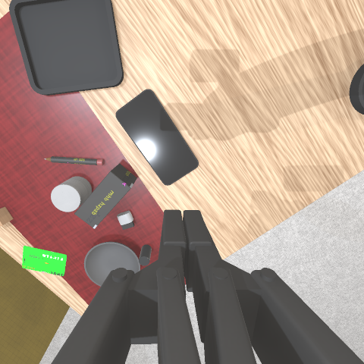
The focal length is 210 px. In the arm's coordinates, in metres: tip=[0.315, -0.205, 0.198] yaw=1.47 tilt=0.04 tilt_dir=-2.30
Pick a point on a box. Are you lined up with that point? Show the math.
Box: pixel (106, 195)
Spot straight below the gripper: (174, 155)
Gap right in the image ~ -0.104 m
Gap up in the image ~ -0.057 m
Image right, in the arm's axes = (cos(yaw), sin(yaw)) = (cos(1.47), sin(1.47)) = (0.101, 0.995)
Image up, in the arm's axes = (-sin(yaw), cos(yaw)) = (-0.995, 0.101)
Move = gap right * image right + gap up * image up = -0.104 * (0.101, 0.995) + (-0.057) * (-0.995, 0.101) = (0.046, -0.109) m
New position = tip + move = (0.315, -0.205) + (0.046, -0.109) = (0.361, -0.314) m
Distance to move = sqrt(0.046**2 + (-0.109)**2) = 0.118 m
Lined up (within 0.02 m)? 0.118 >= 0.02, so no
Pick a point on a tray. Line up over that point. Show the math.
Tray: pixel (67, 44)
Spot straight below the gripper: (174, 155)
Gap right in the image ~ -0.163 m
Gap up in the image ~ 0.163 m
Image right, in the arm's axes = (cos(yaw), sin(yaw)) = (cos(1.47), sin(1.47)) = (0.101, 0.995)
Image up, in the arm's axes = (-sin(yaw), cos(yaw)) = (-0.995, 0.101)
Move = gap right * image right + gap up * image up = -0.163 * (0.101, 0.995) + 0.163 * (-0.995, 0.101) = (-0.179, -0.146) m
New position = tip + move = (0.315, -0.205) + (-0.179, -0.146) = (0.136, -0.351) m
Distance to move = sqrt((-0.179)**2 + (-0.146)**2) = 0.231 m
Already lined up (within 0.02 m)? 0.231 >= 0.02, so no
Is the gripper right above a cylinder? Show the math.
Cylinder: pixel (70, 193)
Spot straight below the gripper: (174, 155)
Gap right in the image ~ -0.163 m
Gap up in the image ~ -0.058 m
Image right, in the arm's axes = (cos(yaw), sin(yaw)) = (cos(1.47), sin(1.47)) = (0.101, 0.995)
Image up, in the arm's axes = (-sin(yaw), cos(yaw)) = (-0.995, 0.101)
Move = gap right * image right + gap up * image up = -0.163 * (0.101, 0.995) + (-0.058) * (-0.995, 0.101) = (0.041, -0.168) m
New position = tip + move = (0.315, -0.205) + (0.041, -0.168) = (0.356, -0.373) m
Distance to move = sqrt(0.041**2 + (-0.168)**2) = 0.173 m
Lined up (within 0.02 m)? 0.173 >= 0.02, so no
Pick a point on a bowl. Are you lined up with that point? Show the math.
Bowl: pixel (109, 260)
Spot straight below the gripper: (174, 155)
Gap right in the image ~ -0.125 m
Gap up in the image ~ -0.216 m
Image right, in the arm's axes = (cos(yaw), sin(yaw)) = (cos(1.47), sin(1.47)) = (0.101, 0.995)
Image up, in the arm's axes = (-sin(yaw), cos(yaw)) = (-0.995, 0.101)
Move = gap right * image right + gap up * image up = -0.125 * (0.101, 0.995) + (-0.216) * (-0.995, 0.101) = (0.202, -0.146) m
New position = tip + move = (0.315, -0.205) + (0.202, -0.146) = (0.517, -0.351) m
Distance to move = sqrt(0.202**2 + (-0.146)**2) = 0.249 m
Lined up (within 0.02 m)? 0.249 >= 0.02, so no
